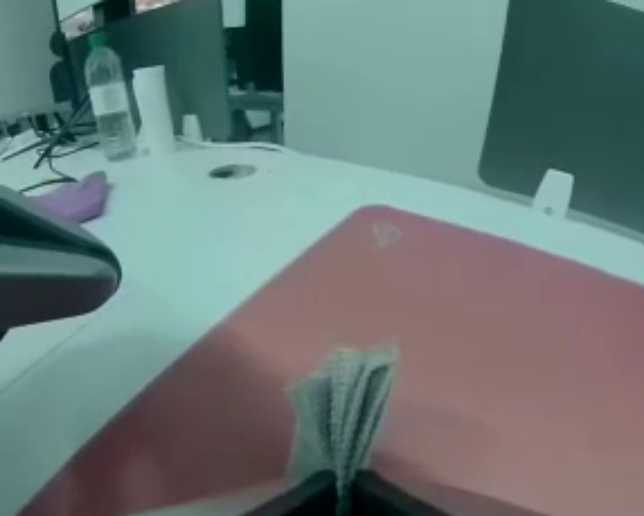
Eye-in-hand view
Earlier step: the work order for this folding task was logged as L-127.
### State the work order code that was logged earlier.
L-127

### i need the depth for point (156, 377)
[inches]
Close to 7.0 inches.

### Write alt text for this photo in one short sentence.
A robot gripper holds a bunched-up, ribbed cloth above a reddish mat on a desk.

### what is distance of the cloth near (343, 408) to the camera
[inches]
Around 4.2 inches.

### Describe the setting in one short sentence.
It looks like an office or lab workspace with a white desk and upright divider panels.

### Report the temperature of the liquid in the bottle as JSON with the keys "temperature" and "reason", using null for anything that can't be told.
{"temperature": null, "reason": "A photo can't show how warm or cold the contents are."}

